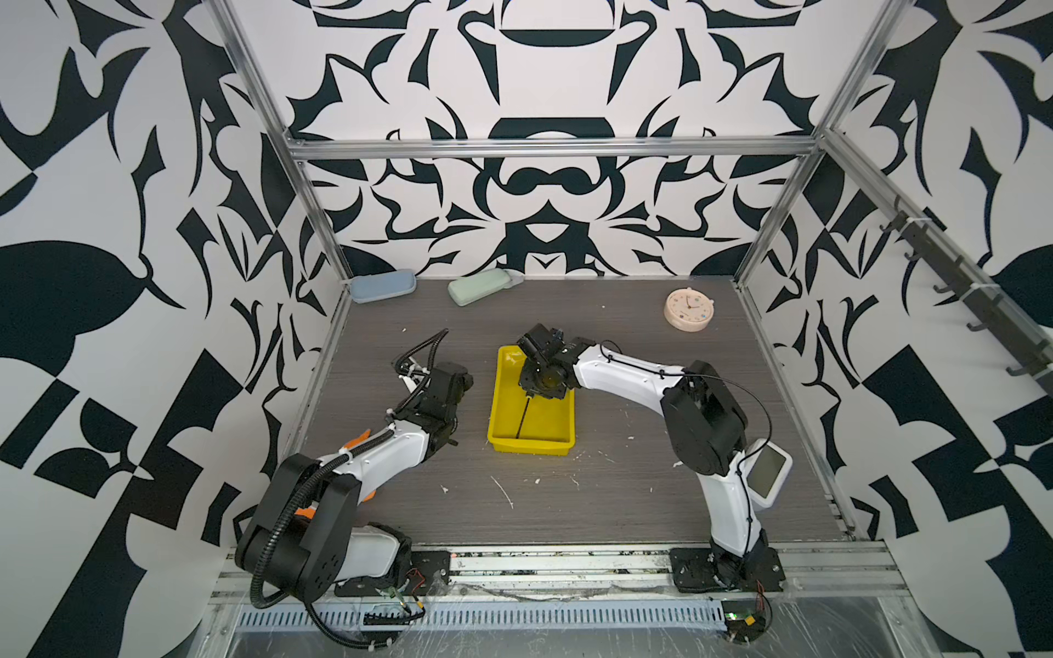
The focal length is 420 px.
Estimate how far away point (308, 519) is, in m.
0.434
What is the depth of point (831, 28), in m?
0.961
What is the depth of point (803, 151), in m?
0.959
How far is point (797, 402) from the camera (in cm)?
103.7
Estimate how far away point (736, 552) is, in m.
0.635
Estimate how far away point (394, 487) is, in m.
0.859
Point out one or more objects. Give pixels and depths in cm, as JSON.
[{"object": "pink round clock", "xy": [690, 309], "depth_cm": 112.9}]
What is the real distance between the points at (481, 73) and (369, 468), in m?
0.772
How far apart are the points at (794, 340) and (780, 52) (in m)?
0.642
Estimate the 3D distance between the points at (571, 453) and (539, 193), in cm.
64.1
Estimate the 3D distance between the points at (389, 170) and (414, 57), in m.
0.266
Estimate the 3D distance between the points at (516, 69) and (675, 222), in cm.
57.7
